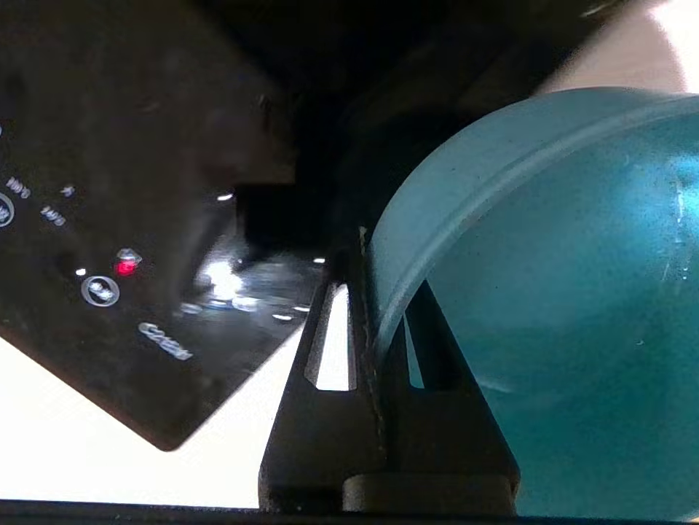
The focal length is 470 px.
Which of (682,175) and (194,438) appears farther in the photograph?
(194,438)

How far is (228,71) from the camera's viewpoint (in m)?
0.17

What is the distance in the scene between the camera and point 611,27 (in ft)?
0.62

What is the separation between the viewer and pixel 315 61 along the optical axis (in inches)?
6.83

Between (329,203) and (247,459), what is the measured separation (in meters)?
0.13

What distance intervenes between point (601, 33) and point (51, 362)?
26.0cm

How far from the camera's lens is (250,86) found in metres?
0.17

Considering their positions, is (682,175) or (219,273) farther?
(219,273)

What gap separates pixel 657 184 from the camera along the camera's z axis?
15.1cm

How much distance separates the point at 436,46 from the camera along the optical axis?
17.8 cm

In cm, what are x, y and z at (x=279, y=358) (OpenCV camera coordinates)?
(-3.1, 4.3, 20.9)

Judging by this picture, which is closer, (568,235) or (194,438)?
(568,235)

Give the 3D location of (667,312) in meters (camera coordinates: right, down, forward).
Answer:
(0.107, 0.017, 0.165)

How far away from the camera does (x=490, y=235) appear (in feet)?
0.51

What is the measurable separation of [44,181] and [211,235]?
65mm

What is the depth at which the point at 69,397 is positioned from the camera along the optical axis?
0.661 feet

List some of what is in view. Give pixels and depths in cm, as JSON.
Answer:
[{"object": "light blue bowl", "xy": [581, 306], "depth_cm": 17.1}, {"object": "black induction hob", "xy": [35, 219], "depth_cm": 17.4}]

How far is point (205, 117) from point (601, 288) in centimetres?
15.3
